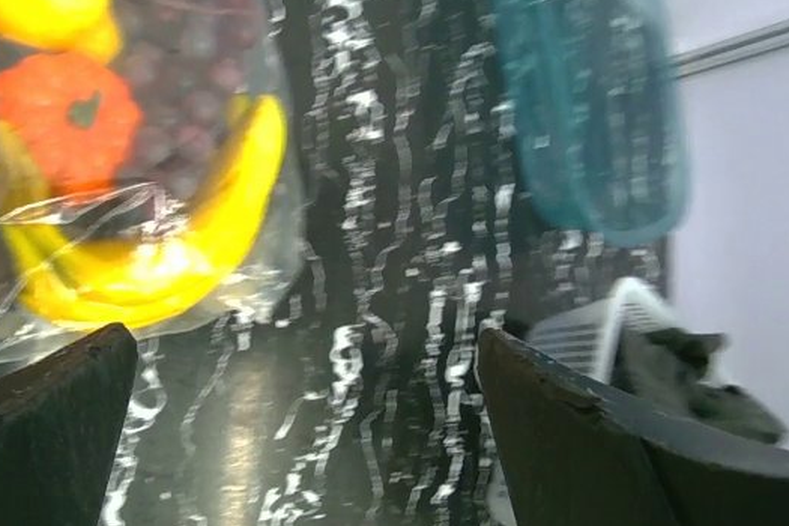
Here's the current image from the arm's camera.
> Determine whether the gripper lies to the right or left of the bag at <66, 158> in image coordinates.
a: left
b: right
b
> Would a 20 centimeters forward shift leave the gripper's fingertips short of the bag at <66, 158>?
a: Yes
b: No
b
